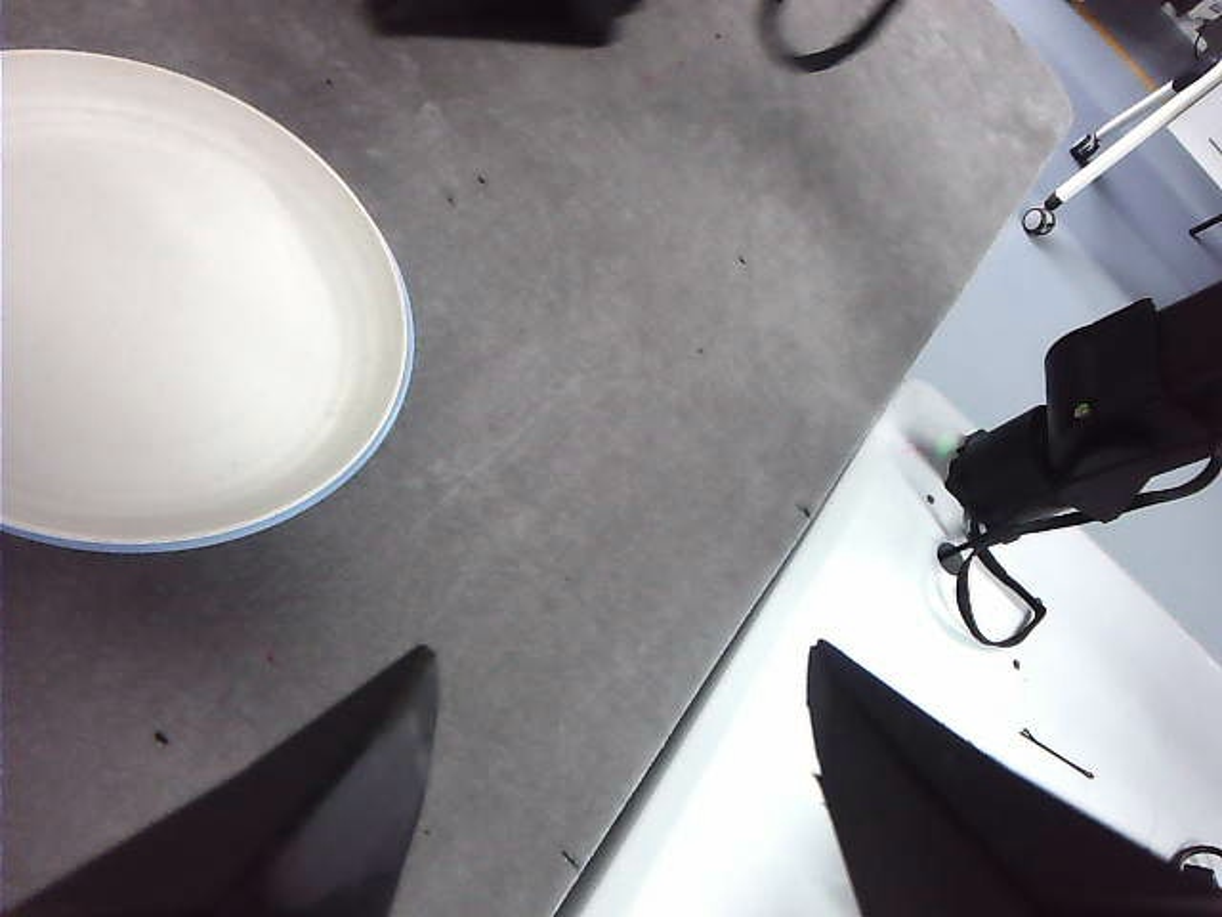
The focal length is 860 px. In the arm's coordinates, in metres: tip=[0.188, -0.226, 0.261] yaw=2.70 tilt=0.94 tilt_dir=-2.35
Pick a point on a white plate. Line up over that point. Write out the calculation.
White plate: pixel (174, 287)
Where the gripper would land: (359, 838)
Error right in the picture ≈ -0.100 m
Error up in the picture ≈ 0.176 m
Picture right, in the arm's axes = (cos(yaw), sin(yaw)) = (cos(2.70), sin(2.70)) = (-0.904, 0.427)
Picture up, in the arm's axes = (-sin(yaw), cos(yaw)) = (-0.427, -0.904)
Move = error right × picture right + error up × picture up = -0.100 × (-0.904, 0.427) + 0.176 × (-0.427, -0.904) = (0.015, -0.202) m
Goal = tip + move = (0.188, -0.226) + (0.015, -0.202) = (0.203, -0.428) m
Length of the move = √(0.015² + (-0.202)²) = 0.203 m
Lined up already (within 0.02 m)? 0.203 ≥ 0.02, so no
